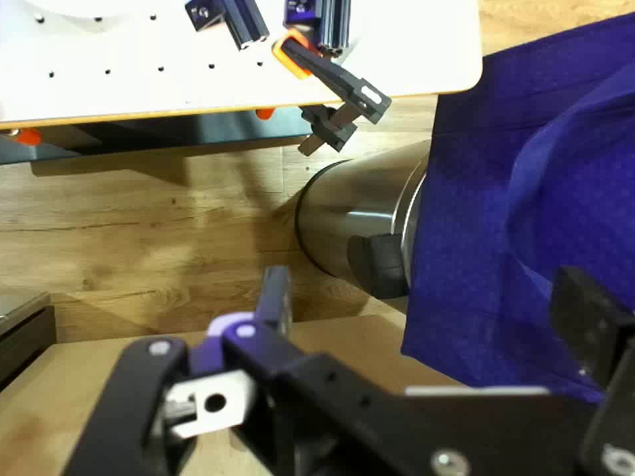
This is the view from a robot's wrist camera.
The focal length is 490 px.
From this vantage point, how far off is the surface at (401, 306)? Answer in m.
0.598 m
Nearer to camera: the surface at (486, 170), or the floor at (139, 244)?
the surface at (486, 170)
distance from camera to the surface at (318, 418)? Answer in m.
0.085 m
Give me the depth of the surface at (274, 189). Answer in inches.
46.1 in
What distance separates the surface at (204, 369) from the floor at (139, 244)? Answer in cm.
106.1 cm
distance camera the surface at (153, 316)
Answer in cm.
111.9 cm
